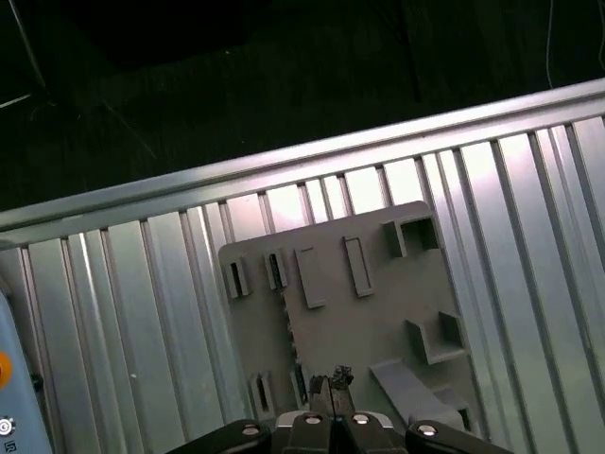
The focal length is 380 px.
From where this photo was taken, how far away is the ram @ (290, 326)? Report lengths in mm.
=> 353 millimetres.
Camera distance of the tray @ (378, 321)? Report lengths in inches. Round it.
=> Its depth is about 14 inches.
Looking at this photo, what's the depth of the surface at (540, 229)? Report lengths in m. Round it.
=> About 0.37 metres from the camera.
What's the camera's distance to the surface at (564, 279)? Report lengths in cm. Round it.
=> Approximately 37 centimetres.
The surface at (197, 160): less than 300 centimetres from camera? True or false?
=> True.
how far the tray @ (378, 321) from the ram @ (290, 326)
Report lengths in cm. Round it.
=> Just about 8 centimetres.
